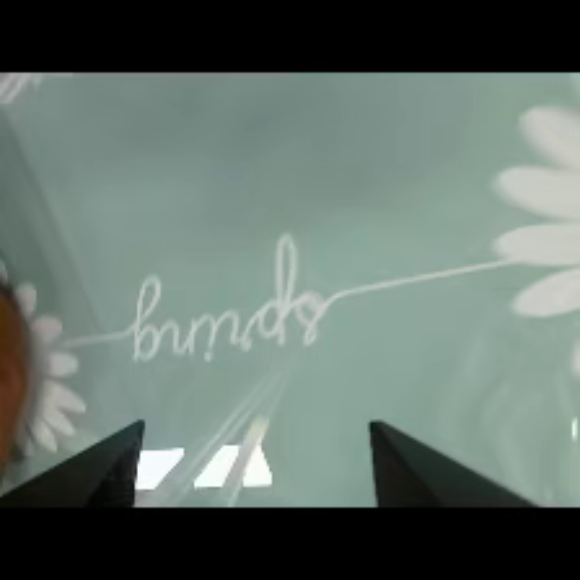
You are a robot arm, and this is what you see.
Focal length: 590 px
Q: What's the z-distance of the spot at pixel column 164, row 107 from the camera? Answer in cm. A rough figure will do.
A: about 24 centimetres
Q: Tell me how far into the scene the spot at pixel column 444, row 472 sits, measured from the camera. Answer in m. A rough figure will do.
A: about 0.15 metres
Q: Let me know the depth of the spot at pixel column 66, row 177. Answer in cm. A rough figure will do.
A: about 27 centimetres
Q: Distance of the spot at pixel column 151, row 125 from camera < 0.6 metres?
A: yes
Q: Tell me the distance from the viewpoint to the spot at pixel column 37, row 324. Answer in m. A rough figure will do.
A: about 0.31 metres
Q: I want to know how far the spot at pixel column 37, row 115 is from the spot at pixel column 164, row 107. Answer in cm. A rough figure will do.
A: about 6 centimetres
